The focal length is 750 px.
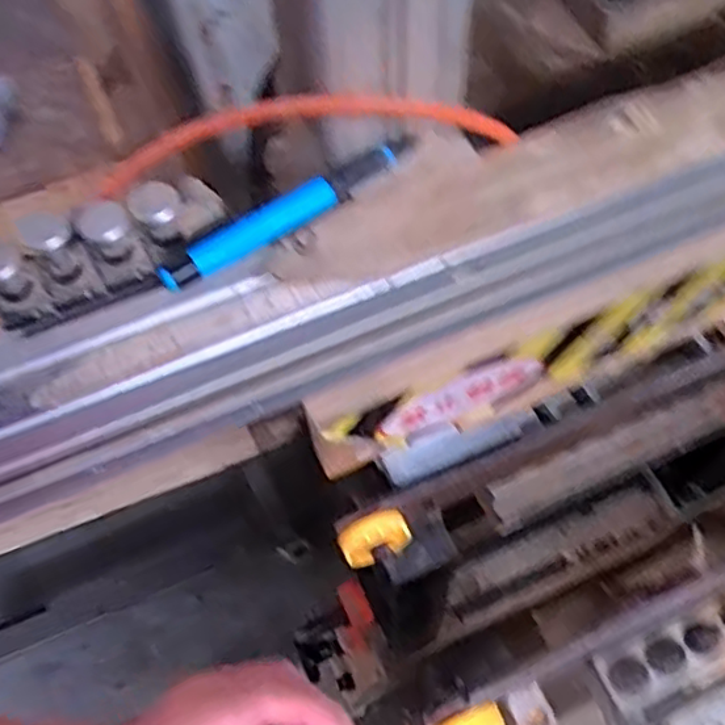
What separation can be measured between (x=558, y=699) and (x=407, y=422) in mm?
519

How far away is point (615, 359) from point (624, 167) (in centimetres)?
19.9

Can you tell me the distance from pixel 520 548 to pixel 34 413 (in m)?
0.74

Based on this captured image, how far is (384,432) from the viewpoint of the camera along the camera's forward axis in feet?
1.46

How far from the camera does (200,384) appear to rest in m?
0.32

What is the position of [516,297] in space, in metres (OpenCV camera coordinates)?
(0.078, -0.033, 0.383)

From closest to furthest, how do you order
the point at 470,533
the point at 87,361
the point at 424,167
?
1. the point at 87,361
2. the point at 424,167
3. the point at 470,533

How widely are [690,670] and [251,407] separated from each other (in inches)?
16.68

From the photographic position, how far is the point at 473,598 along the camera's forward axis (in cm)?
91.2

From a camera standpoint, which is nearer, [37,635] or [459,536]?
[459,536]

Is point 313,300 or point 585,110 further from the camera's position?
point 585,110

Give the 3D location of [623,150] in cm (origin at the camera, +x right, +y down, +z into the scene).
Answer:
(11.5, -9.4, 33.3)

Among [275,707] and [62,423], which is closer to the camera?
[62,423]

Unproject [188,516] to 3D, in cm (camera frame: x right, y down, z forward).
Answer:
(-32.4, 28.8, 140.4)

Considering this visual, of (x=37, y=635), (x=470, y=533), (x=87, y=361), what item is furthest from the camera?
(x=37, y=635)

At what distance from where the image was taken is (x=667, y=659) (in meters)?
0.56

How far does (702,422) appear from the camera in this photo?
0.69 metres

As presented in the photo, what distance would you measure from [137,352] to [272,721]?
18.6 cm

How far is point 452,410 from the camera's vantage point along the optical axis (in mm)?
465

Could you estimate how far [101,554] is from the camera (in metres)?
1.39

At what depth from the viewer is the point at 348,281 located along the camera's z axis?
31.2 cm

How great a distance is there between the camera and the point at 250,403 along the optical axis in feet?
1.15

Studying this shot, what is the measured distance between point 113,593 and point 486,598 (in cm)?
67.7
